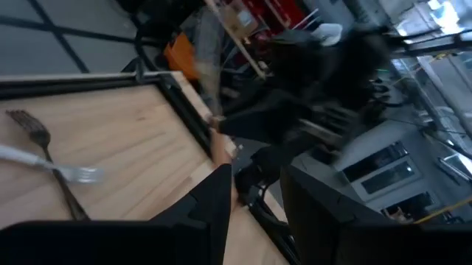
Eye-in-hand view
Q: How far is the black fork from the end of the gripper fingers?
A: 367 mm.
